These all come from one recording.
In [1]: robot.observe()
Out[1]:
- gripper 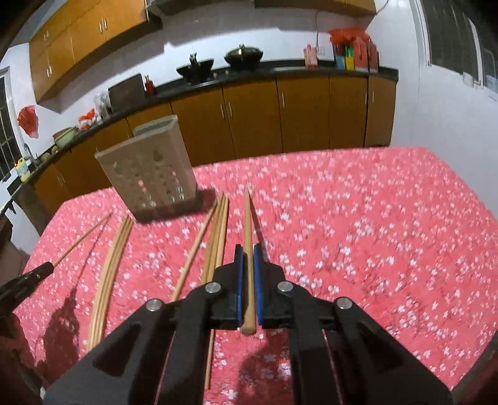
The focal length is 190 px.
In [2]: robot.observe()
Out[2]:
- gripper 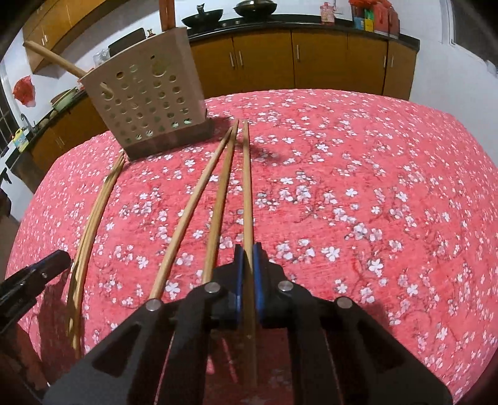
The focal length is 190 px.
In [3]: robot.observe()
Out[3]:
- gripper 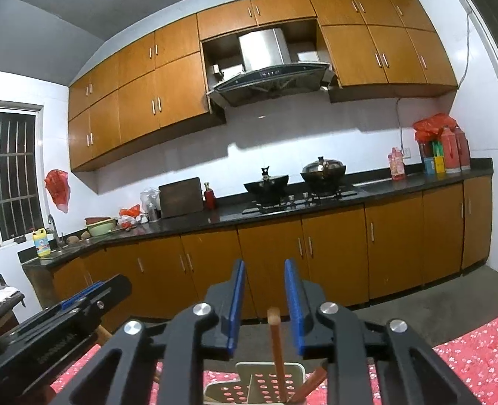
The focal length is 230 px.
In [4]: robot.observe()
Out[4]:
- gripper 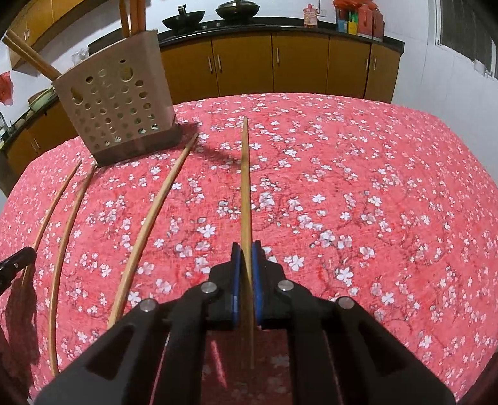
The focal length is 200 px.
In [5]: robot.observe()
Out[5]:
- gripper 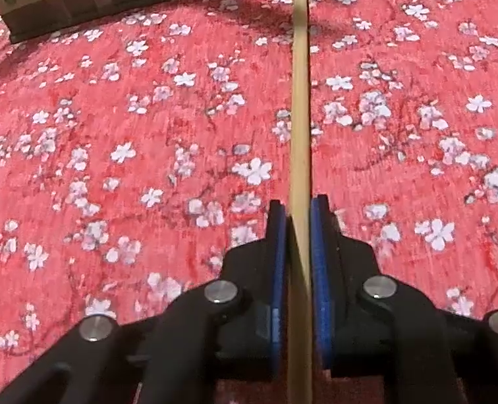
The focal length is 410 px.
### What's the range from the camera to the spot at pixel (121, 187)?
155 millimeters

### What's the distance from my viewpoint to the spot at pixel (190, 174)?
152 millimeters

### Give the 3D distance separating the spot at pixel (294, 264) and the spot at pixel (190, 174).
57 millimeters

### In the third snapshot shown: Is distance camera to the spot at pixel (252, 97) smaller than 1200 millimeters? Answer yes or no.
No

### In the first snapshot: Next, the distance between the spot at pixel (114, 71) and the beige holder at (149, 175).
2089 millimeters

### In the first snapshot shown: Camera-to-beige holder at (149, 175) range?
250 millimeters

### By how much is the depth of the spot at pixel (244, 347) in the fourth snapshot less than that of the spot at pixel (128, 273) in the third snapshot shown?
1473 millimeters

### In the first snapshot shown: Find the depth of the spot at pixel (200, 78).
1244 millimeters

